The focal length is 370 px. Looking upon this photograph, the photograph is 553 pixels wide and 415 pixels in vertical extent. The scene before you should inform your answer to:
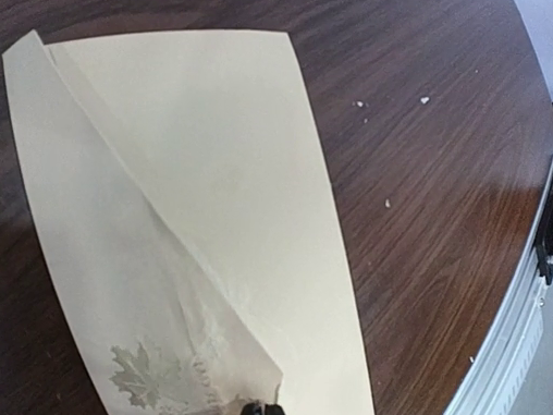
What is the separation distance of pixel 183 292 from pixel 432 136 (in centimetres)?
16.8

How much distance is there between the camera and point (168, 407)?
104mm

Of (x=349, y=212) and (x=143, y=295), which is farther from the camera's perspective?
(x=349, y=212)

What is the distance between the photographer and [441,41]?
8.85 inches

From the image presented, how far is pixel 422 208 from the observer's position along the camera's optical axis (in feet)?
0.632

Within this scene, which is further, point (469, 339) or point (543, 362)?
point (543, 362)

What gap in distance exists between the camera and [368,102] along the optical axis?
172 mm

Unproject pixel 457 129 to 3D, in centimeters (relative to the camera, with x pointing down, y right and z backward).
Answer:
(-5.4, 12.2, -22.4)

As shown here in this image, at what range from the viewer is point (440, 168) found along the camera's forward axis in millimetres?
206

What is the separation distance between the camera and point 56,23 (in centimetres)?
9.4

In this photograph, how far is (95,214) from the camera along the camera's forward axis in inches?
3.89

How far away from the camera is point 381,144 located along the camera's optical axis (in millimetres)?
175

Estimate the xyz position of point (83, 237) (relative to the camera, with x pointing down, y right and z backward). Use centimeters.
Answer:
(0.8, -5.6, -9.7)

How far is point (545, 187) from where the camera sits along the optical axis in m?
0.356

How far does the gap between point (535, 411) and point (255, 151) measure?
49.3 centimetres

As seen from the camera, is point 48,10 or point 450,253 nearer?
point 48,10

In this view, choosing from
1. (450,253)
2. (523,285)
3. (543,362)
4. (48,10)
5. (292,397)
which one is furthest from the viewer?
(543,362)

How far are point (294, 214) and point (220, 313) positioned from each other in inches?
1.84

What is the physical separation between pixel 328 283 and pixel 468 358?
0.524 feet

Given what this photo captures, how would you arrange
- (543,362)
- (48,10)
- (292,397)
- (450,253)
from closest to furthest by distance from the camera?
1. (48,10)
2. (292,397)
3. (450,253)
4. (543,362)

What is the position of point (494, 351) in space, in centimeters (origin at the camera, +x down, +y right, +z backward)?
(11.6, 18.3, -25.2)

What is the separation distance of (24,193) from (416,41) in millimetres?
222

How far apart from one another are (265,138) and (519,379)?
0.360 metres
